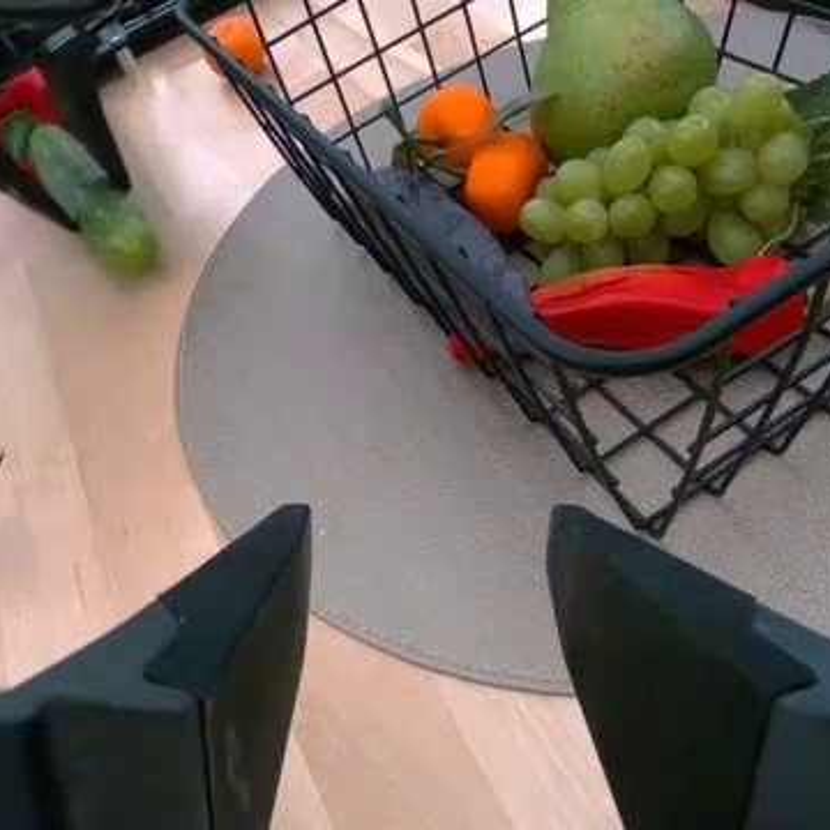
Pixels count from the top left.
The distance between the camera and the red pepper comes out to 26.2 centimetres.
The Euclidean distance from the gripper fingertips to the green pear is 26.8 centimetres.
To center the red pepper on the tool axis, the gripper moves 9.7 centimetres to the right and 0.2 centimetres up.
